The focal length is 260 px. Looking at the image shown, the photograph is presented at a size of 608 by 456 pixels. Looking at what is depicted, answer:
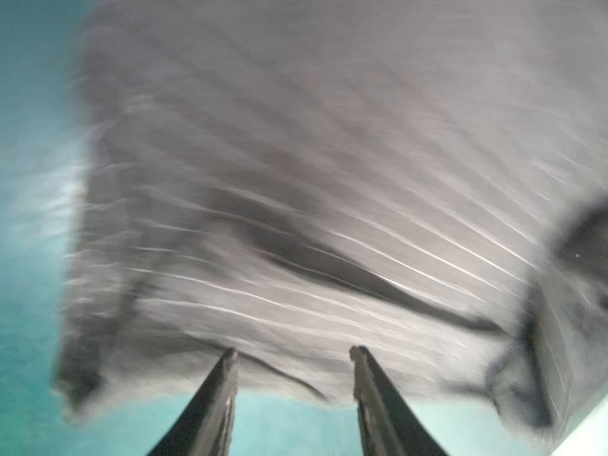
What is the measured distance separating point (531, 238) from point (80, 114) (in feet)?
0.800

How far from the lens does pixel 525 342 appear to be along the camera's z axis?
9.48 inches

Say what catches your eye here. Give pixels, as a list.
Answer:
- blurred cloth (329,158)

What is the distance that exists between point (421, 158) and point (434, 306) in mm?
99

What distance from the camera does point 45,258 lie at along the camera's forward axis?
89 mm

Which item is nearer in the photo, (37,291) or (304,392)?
(37,291)

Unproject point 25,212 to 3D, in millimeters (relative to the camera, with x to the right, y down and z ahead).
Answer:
(-93, -5, 82)

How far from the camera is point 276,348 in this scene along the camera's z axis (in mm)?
145

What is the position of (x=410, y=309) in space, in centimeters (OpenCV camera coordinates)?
(6.8, 4.9, 16.7)

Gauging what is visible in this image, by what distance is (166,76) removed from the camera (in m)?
0.080

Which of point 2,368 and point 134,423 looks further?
point 134,423

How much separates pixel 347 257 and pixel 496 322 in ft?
0.512

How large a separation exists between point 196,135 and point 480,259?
0.573 feet

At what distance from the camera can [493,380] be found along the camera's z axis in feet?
0.831

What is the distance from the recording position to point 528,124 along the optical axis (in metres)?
0.125

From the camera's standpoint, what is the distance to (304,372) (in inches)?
6.32

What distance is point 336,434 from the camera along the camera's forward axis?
20.7cm

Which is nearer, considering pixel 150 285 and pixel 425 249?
pixel 150 285
